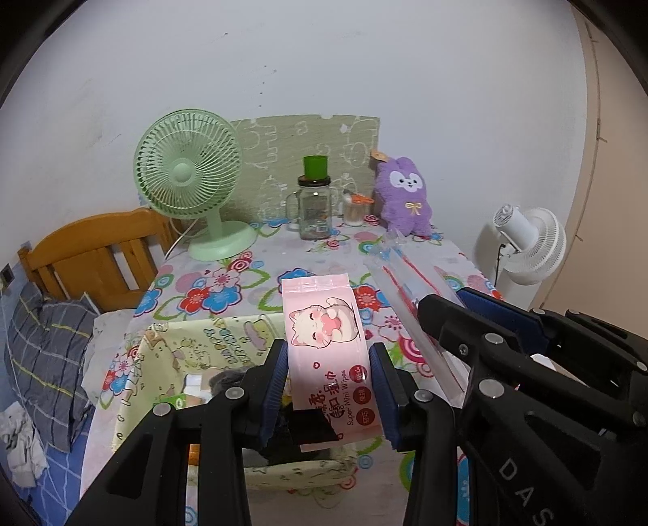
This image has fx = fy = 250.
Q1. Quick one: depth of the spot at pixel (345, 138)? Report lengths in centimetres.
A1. 56.2

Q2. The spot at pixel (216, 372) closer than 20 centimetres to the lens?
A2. No

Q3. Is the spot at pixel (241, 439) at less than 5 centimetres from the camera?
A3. No

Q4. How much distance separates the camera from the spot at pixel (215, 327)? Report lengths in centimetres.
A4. 23.2

